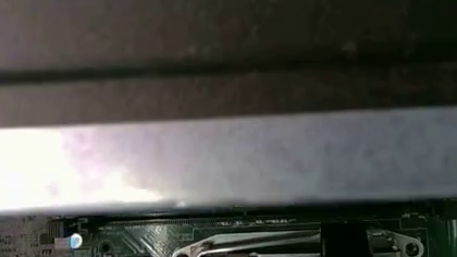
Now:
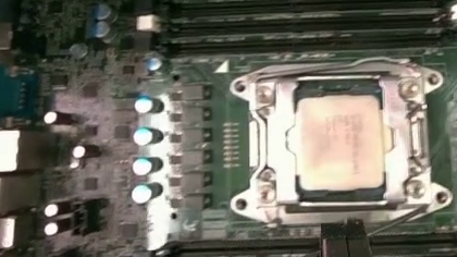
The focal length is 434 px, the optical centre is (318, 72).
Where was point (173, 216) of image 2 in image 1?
out of view
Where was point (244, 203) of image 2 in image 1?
out of view
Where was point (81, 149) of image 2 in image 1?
out of view
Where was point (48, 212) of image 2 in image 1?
out of view
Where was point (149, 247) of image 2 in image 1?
out of view
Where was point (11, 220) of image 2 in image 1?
out of view
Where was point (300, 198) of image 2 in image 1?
out of view
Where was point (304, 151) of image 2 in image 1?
out of view
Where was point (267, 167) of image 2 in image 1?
out of view
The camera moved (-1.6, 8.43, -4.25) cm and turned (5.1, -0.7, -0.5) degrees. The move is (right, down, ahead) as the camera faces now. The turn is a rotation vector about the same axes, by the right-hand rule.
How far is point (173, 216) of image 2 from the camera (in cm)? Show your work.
Match in image 1: out of view, so can't triangulate
Depth: about 20.3 cm
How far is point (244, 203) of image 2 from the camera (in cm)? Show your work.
Match in image 1: out of view, so can't triangulate
Depth: about 20.3 cm
